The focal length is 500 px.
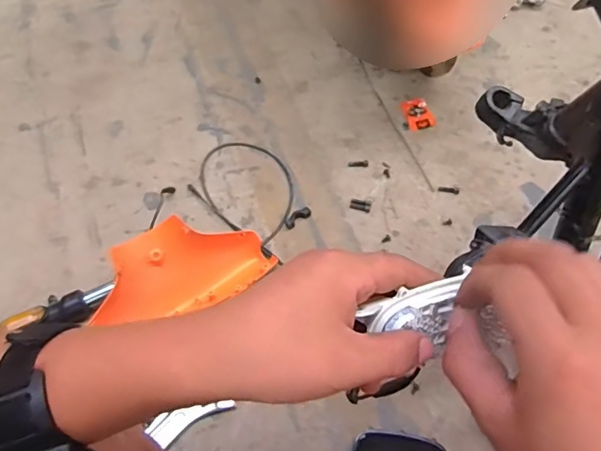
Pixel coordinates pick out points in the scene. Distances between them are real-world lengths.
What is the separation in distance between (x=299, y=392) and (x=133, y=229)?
735 millimetres

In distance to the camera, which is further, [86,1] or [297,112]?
[86,1]

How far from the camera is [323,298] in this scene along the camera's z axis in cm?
24.9

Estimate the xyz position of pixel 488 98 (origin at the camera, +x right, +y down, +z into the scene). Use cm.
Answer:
(23.3, -15.7, 61.8)

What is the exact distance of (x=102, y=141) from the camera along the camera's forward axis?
39.24 inches

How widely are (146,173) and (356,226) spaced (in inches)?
16.30

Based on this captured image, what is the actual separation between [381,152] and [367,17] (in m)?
0.25

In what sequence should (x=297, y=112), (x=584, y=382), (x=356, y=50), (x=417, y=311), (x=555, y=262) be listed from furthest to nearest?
(x=297, y=112), (x=356, y=50), (x=417, y=311), (x=555, y=262), (x=584, y=382)

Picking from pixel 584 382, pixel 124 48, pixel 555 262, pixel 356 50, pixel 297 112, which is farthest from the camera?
pixel 124 48

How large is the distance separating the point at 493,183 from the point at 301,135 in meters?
0.38

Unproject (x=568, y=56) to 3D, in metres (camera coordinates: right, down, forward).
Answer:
(0.571, -0.361, 1.066)

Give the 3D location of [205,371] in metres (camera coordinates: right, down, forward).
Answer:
(-0.045, 0.070, 0.238)

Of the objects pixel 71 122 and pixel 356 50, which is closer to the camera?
pixel 356 50

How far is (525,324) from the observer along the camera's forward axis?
0.22 m

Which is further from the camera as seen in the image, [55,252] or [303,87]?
[303,87]

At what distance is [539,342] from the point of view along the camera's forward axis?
0.21 m

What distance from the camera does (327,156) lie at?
3.172 feet

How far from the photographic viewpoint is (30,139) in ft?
3.30

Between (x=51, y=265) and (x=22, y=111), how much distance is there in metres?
0.38

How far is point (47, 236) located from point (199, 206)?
272mm

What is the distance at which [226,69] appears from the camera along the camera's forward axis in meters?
1.09

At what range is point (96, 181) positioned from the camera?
950 millimetres

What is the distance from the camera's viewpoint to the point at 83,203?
3.044 feet
